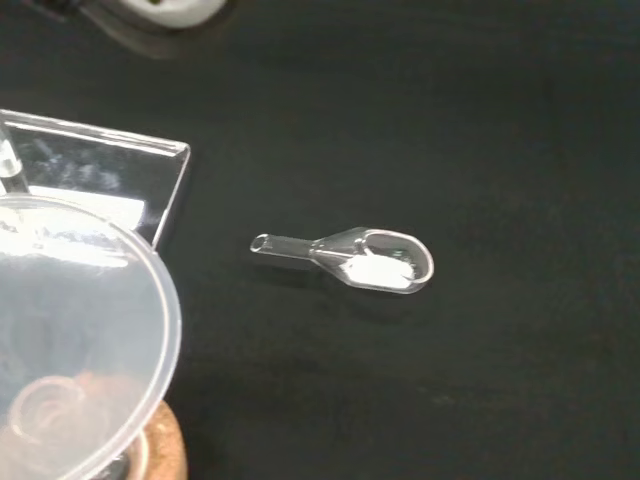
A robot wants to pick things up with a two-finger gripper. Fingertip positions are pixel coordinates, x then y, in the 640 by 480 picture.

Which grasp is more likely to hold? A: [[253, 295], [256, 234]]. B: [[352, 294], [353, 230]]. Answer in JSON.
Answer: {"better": "B", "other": "off_balance"}

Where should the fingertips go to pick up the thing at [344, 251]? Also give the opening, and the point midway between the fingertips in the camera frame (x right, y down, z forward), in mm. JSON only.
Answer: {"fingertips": [[330, 303], [356, 218]], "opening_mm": 65, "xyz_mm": [13, 11, 364]}

